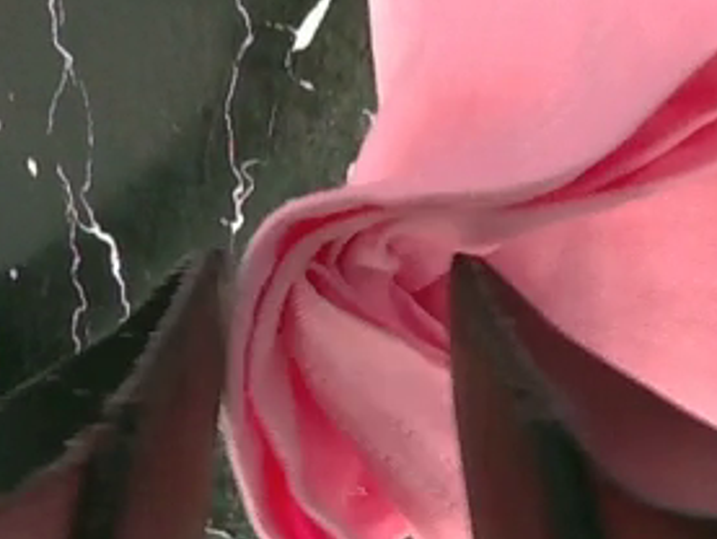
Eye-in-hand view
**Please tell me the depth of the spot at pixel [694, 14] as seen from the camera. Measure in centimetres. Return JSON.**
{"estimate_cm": 12.6}

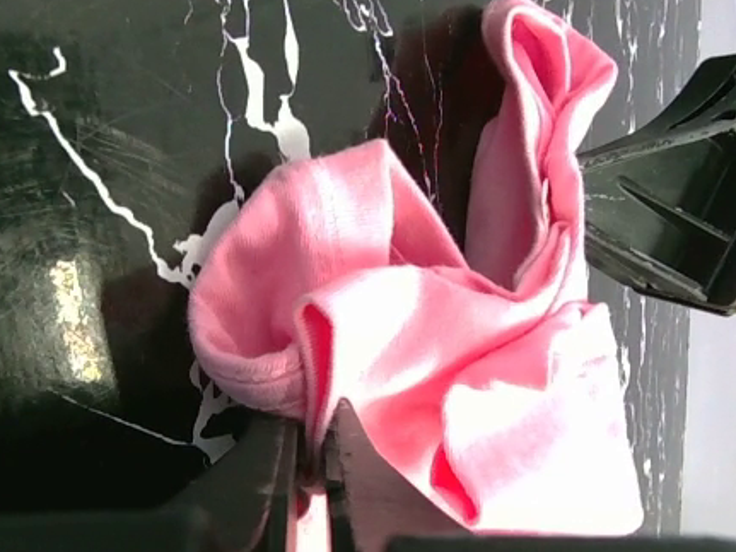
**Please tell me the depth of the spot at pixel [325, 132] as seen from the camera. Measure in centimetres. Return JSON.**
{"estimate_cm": 16.2}

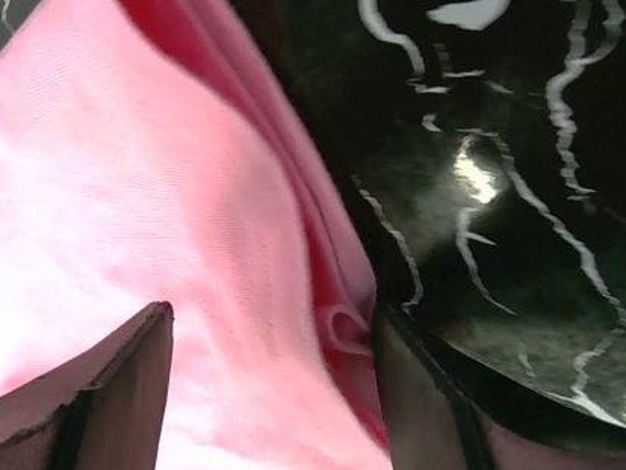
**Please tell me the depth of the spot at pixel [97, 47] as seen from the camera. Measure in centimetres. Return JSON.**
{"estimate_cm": 12.4}

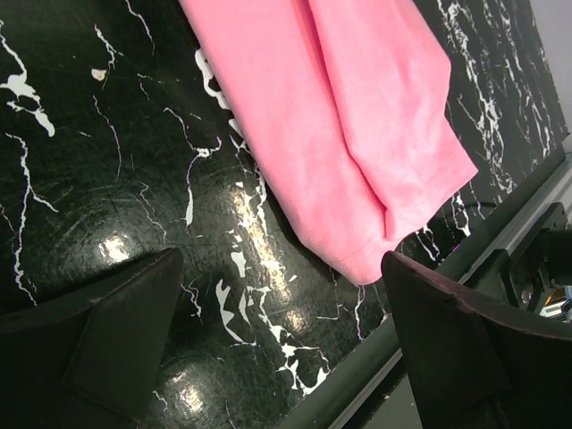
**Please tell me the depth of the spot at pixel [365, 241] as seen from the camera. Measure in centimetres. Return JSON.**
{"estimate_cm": 20.9}

